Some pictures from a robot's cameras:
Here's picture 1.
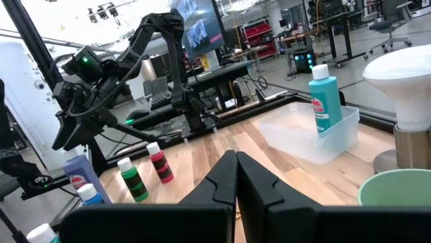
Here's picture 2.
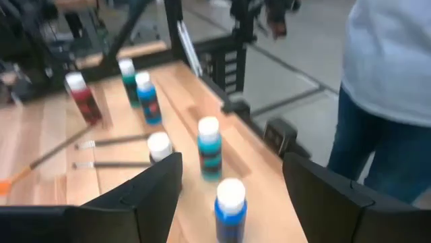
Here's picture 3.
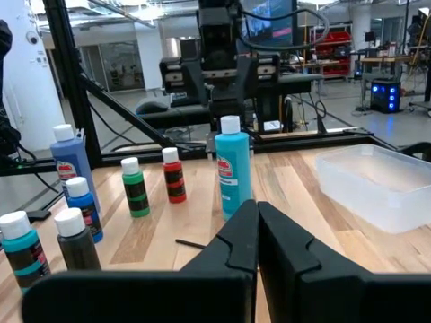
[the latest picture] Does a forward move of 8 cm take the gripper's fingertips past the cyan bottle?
no
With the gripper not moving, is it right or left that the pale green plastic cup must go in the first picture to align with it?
left
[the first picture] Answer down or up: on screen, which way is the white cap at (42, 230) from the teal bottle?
down
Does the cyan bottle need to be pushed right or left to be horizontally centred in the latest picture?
right
